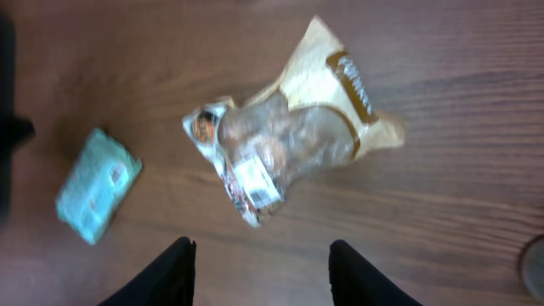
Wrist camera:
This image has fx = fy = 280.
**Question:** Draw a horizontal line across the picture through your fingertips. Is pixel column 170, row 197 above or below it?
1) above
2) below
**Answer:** 1

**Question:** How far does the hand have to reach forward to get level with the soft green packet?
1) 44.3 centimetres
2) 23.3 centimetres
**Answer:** 2

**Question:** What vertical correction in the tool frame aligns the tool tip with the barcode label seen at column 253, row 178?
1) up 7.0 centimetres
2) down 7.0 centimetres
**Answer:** 2

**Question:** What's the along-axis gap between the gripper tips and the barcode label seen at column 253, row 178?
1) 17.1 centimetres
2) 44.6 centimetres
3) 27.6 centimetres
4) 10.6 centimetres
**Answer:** 1

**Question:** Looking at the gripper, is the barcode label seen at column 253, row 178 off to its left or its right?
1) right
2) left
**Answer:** 2

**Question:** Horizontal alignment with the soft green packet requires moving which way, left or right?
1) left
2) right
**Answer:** 1

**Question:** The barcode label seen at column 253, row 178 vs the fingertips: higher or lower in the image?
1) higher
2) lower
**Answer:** 1

